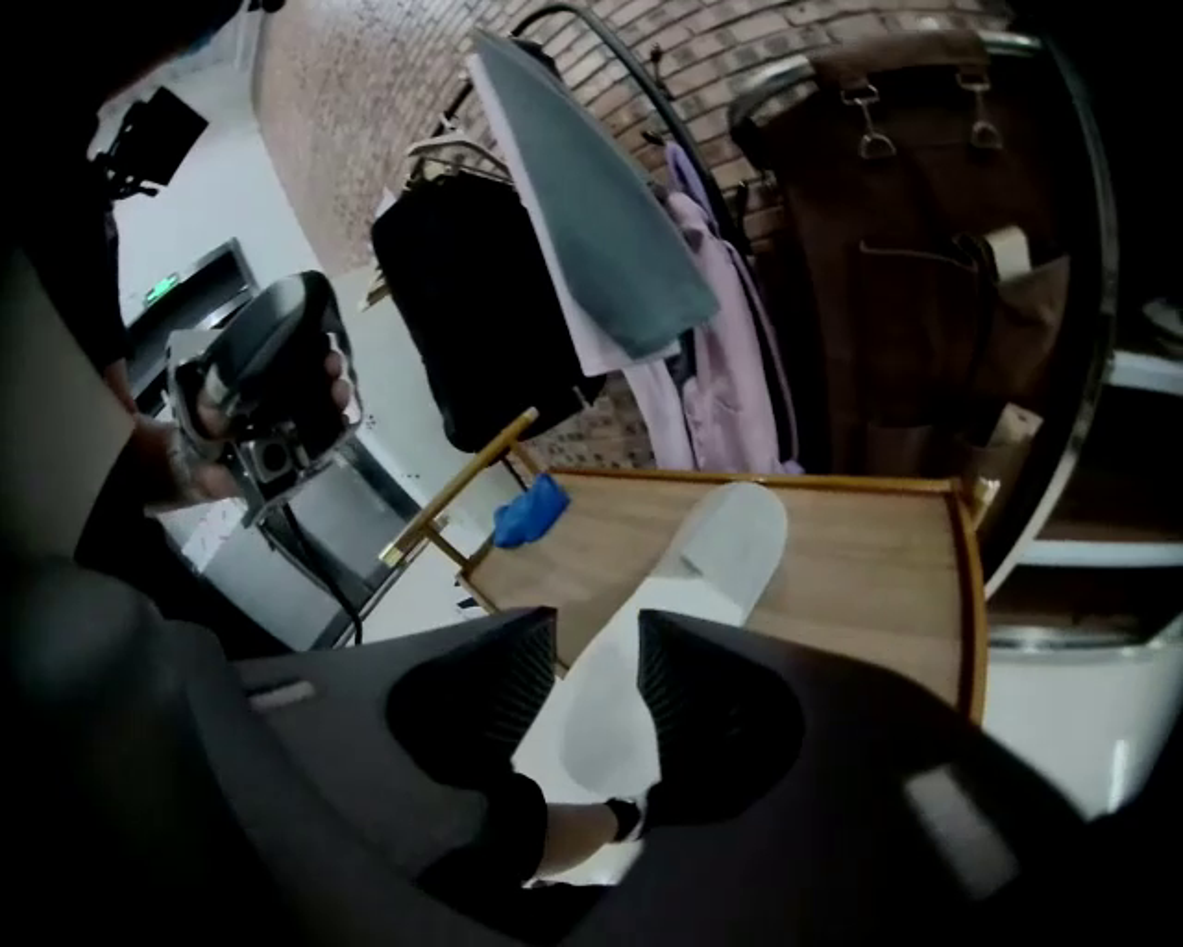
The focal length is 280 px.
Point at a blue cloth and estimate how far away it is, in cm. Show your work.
Position in the image: (524, 520)
Edges: (494, 544), (561, 489)
Apparent size = √((561 - 494)² + (544 - 489)²) = 87 px
Real size ≈ 15.2 cm
Distance = focal length × real size / apparent size = 280 × 15.2 / 87 = 48.9 cm
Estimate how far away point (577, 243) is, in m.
0.235
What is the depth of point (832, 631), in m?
0.159
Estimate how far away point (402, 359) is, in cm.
134.8
